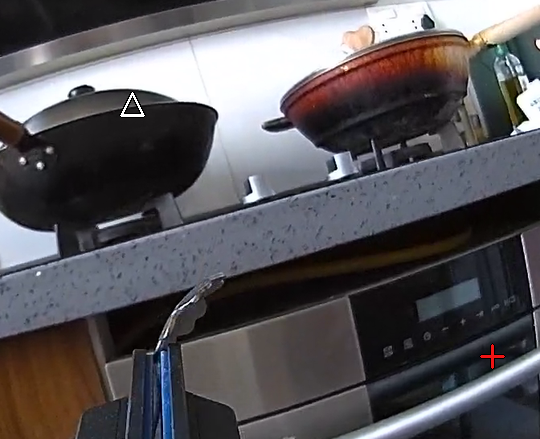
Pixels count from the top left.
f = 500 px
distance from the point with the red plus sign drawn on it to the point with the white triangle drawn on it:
47.1 cm
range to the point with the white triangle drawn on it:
55.1 cm
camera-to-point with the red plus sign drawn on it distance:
42.4 cm
